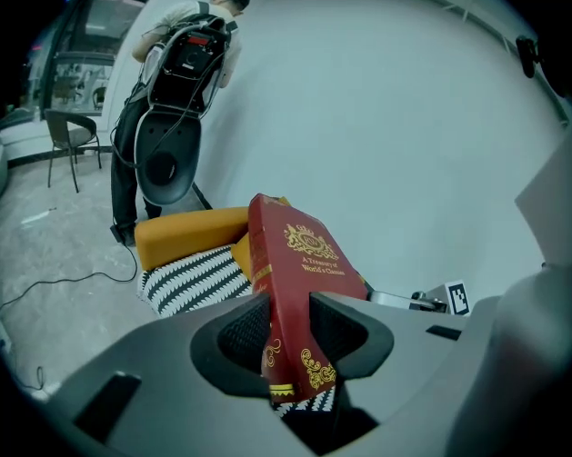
What's the camera's distance to point <287, 176>? I need it in millimeters. Format: JSON -> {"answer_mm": 635}
Can you tell how far the seat near <193, 277> is from the camera? I need it in millimeters. Format: JSON -> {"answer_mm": 428}
the depth at point <404, 157>? I need it in millimeters. Format: JSON -> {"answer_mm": 400}
How far does the camera sit from point <304, 104>? I need it in millimeters. Format: JSON -> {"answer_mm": 514}
Which one is more in the foreground, point <369, 308> or point <234, 212>? Format: JSON -> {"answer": "point <369, 308>"}
